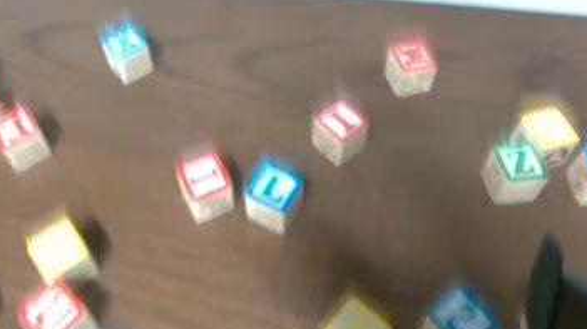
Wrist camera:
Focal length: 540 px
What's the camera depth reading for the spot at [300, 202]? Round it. 39 cm
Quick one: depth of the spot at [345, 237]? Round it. 38 cm
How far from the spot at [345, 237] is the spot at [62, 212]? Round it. 20 cm
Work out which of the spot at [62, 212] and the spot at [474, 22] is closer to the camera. the spot at [62, 212]
